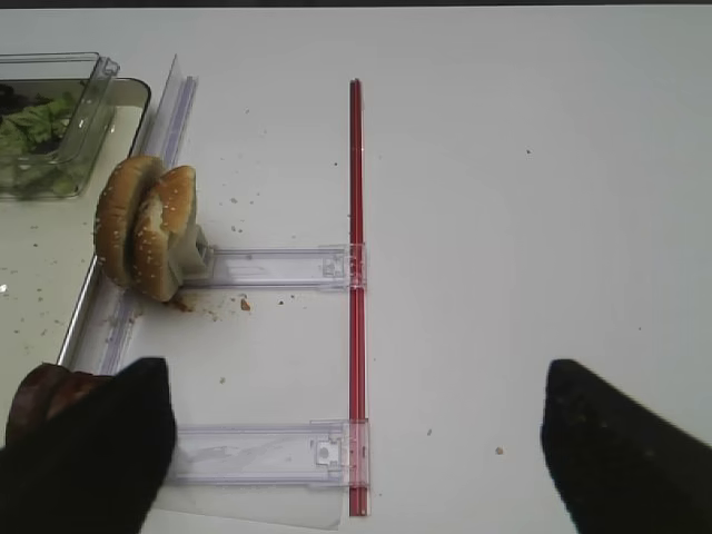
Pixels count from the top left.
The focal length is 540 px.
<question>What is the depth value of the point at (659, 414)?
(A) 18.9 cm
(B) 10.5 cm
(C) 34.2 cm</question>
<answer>(C)</answer>
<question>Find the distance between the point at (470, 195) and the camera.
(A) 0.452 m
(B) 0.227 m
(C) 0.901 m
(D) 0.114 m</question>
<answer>(A)</answer>
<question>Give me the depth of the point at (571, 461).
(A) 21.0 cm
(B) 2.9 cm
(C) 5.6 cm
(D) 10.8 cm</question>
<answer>(D)</answer>
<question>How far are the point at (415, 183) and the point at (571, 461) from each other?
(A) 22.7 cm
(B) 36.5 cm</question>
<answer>(B)</answer>
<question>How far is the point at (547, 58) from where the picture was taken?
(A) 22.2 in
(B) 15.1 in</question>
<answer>(A)</answer>
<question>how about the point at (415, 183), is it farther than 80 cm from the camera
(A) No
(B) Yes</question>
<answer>(A)</answer>
